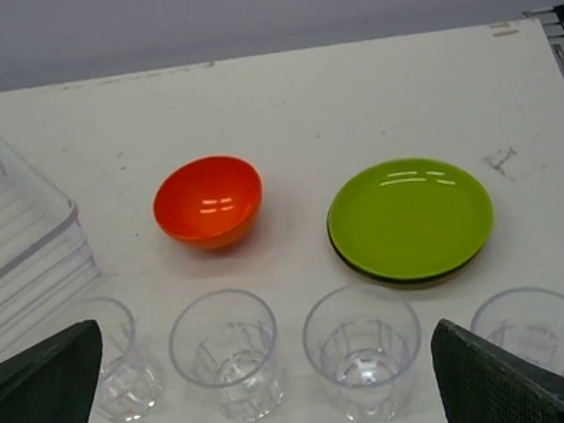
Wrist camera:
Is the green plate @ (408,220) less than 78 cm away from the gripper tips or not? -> yes
